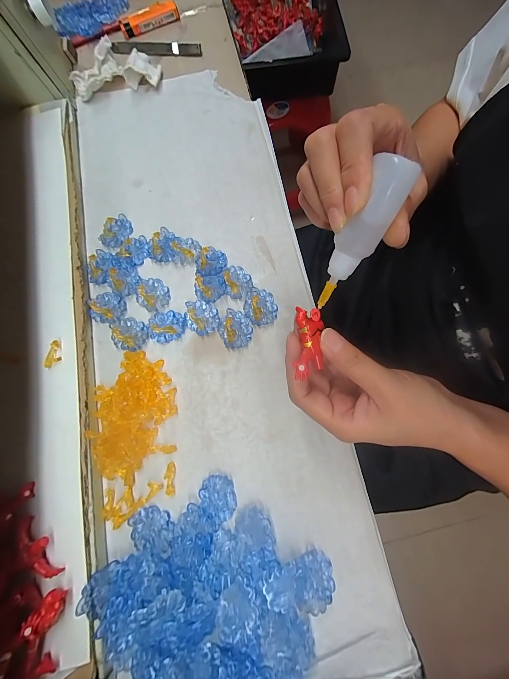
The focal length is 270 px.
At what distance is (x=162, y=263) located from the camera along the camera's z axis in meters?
0.28

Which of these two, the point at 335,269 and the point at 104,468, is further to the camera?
the point at 104,468

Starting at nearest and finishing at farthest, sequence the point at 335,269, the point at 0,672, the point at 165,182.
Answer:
the point at 335,269 → the point at 0,672 → the point at 165,182

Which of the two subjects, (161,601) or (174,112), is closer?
(161,601)

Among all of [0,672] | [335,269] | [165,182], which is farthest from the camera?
[165,182]

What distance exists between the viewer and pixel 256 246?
0.909 feet

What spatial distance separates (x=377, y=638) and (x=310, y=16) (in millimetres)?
1020

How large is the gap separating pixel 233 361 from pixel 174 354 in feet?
0.19

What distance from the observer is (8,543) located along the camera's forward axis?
8.96 inches

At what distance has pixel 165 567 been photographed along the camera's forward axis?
229 millimetres

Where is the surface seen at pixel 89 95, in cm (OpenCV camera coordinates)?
(-20.5, -30.9, 32.5)

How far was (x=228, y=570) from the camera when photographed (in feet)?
0.73

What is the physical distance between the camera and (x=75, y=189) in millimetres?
294

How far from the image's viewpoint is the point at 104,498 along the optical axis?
9.85 inches

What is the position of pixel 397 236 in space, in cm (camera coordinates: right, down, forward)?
(7.5, -5.4, 13.2)

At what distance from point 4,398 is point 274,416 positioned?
0.24 metres

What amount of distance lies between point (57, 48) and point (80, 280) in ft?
1.06

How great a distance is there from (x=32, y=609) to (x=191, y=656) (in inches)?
4.56

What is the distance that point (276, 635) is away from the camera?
21.1cm

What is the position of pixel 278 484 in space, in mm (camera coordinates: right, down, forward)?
(22, 118, 239)

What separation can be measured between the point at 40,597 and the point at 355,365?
28.0cm

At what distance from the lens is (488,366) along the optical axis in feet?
0.72

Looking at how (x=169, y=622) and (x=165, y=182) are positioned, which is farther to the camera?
(x=165, y=182)
